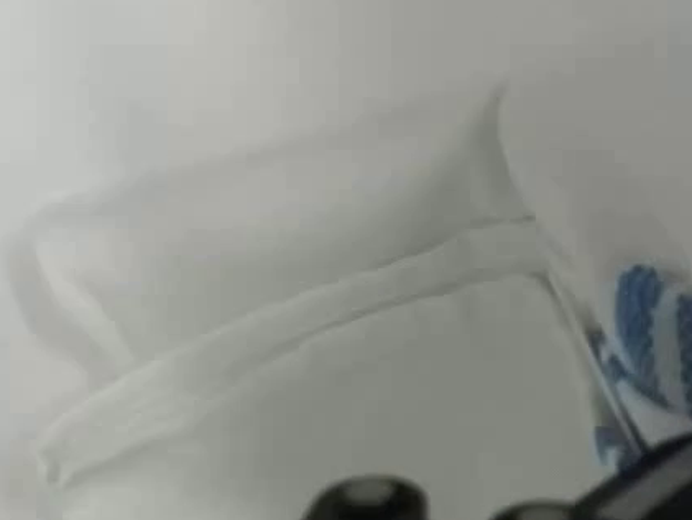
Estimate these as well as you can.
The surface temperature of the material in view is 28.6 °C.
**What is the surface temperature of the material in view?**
The surface temperature is 28.6 °C.

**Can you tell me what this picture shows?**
It is a close, slightly blurry view of white fabric with a raised fold or band across it, some blue patterning at the right, and dark gripper tips at the bottom edge.

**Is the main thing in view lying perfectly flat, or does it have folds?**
It has folds rather than lying perfectly flat.

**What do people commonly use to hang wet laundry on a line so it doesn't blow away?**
Clothes pegs

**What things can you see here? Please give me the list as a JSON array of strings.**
["white fabric", "blue patterned area", "dark gripper tips"]

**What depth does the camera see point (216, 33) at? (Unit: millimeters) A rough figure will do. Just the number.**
316

